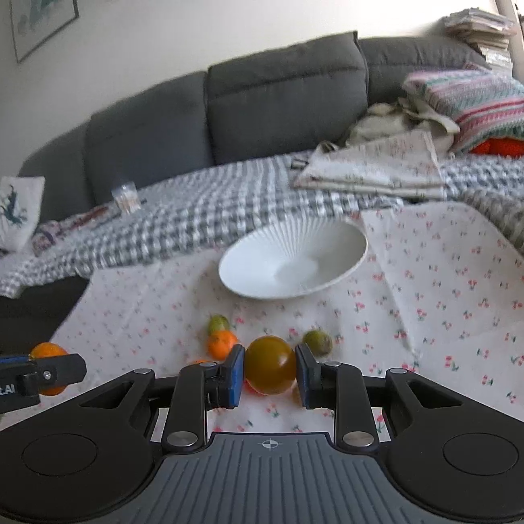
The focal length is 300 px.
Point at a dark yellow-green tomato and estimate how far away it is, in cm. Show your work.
Position in the image: (271, 363)
Edge pixels: (270, 335), (270, 394)
Size in the image = 394 - 335 = 59 px
Actual size ≈ 2.7 cm
Distance from the camera = focal length × actual size / size in the image = 300 × 2.7 / 59 = 13.7 cm
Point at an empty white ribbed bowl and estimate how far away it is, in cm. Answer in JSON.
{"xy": [351, 242], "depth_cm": 42.2}
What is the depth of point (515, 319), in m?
0.249
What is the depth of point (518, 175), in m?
0.469
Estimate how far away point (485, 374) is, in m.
0.221
